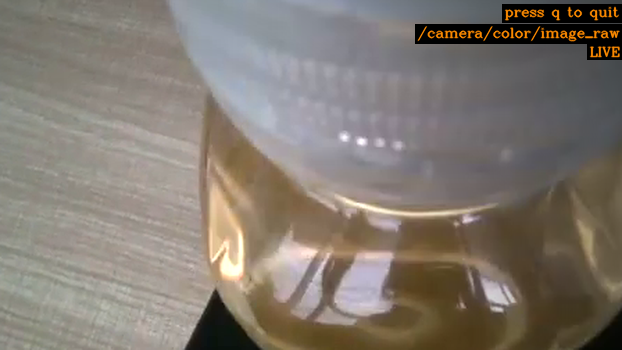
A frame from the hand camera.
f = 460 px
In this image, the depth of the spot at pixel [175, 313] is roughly 190 millimetres.
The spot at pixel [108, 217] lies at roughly 208 millimetres from the camera.
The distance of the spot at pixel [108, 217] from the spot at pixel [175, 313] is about 53 millimetres.
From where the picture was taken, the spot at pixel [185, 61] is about 229 millimetres away.
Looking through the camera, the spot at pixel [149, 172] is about 212 millimetres away.
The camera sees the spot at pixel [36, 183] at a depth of 218 millimetres.
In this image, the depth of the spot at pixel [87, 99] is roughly 229 millimetres.
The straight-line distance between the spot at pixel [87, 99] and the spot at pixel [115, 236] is 71 millimetres.
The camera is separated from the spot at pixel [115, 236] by 205 millimetres.
